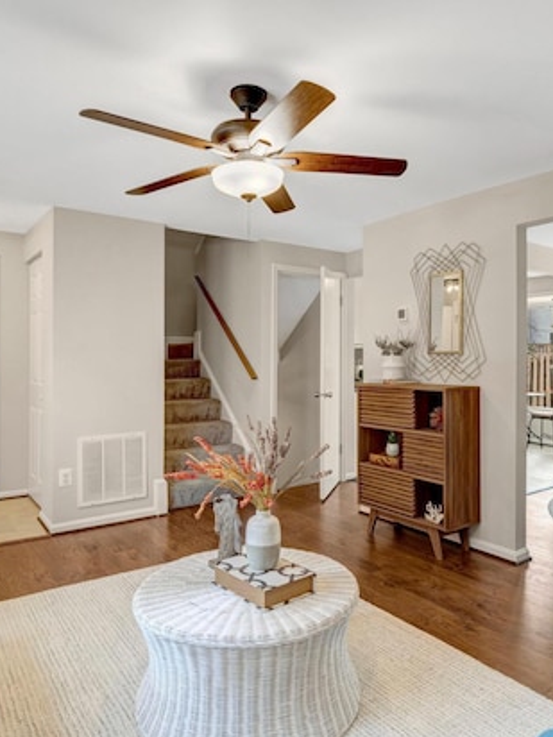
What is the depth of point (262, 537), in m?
1.981
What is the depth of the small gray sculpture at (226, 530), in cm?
213.5
